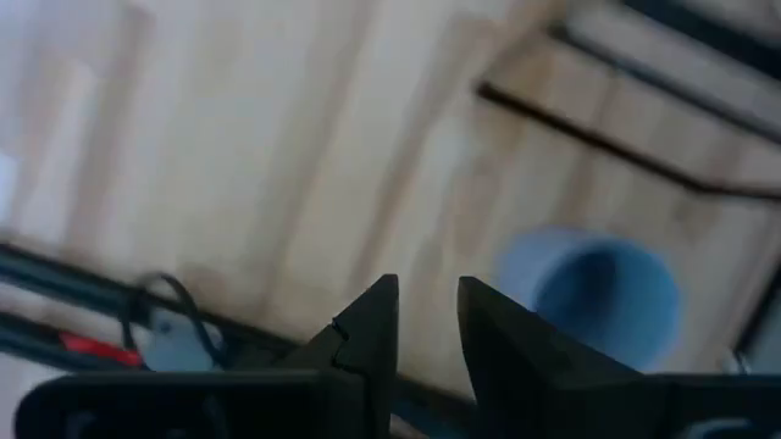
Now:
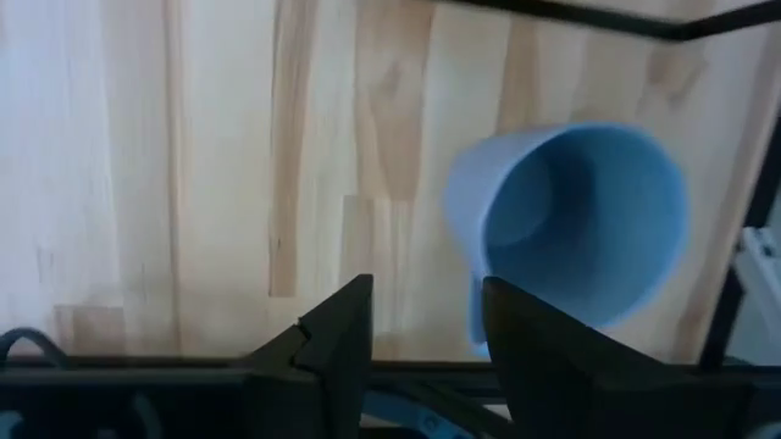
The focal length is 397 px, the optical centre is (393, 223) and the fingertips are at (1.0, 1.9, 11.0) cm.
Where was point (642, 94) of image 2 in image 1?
[666, 225]
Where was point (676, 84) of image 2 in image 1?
[695, 225]
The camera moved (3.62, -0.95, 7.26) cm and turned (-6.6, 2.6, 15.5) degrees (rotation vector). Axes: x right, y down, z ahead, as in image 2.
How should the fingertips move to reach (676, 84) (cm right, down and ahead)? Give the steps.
In image 1: (695, 225)
Lens distortion: small
Corrected for the turn = (695, 225) rotated by (6.6, -2.6, -15.5) degrees = (656, 103)
Parallax in x = 656 - 676 = -20 px
Pixels from centre = 656 - 393 = 263 px
Depth = (focal length × move right - pixels from centre × move ahead) / parallax = (397 × 3.62 - 263 × 7.26) / (-20) = (1437.14 - 1909.38) / (-20) = -472.24 / (-20) = 23.6 cm
Right of the camera ≈ 17.1 cm
Down from the camera ≈ -8.4 cm
Offset = (right, down, depth) - fingertips = (17.1, -8.4, 23.6) - (1.0, 1.9, 11.0) = (16.1, -10.3, 12.6) cm
Would closing now pinch that exact spot? no
